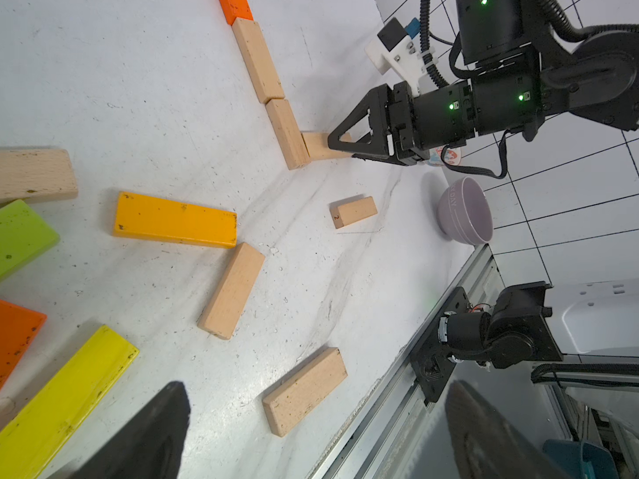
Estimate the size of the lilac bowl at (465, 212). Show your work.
True size ≈ 10.3 cm
Edge pixels: (452, 184), (474, 244)
Size in the image = √((474 − 452)² + (244 − 184)²) = 64 px
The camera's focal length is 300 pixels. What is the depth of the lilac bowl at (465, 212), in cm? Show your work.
Distance from the camera = focal length × true size ÷ size in the image = 300 × 10.3 ÷ 64 = 48.3 cm
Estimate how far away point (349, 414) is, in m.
0.31
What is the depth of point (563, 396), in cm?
71.3
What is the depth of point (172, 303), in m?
0.23
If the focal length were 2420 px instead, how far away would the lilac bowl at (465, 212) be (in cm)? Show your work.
Distance from the camera = focal length × true size ÷ size in the image = 2420 × 10.3 ÷ 64 = 389.5 cm
